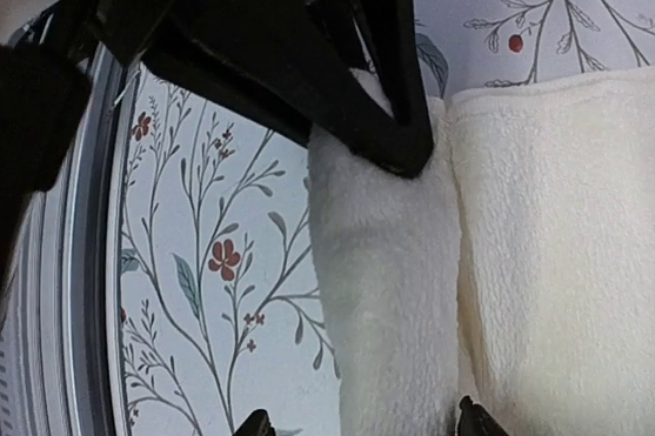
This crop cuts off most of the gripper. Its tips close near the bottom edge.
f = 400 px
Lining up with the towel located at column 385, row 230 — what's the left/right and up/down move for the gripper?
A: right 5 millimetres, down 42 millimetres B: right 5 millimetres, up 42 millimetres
B
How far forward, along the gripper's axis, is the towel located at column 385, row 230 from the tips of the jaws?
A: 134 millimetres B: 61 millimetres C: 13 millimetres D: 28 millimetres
D
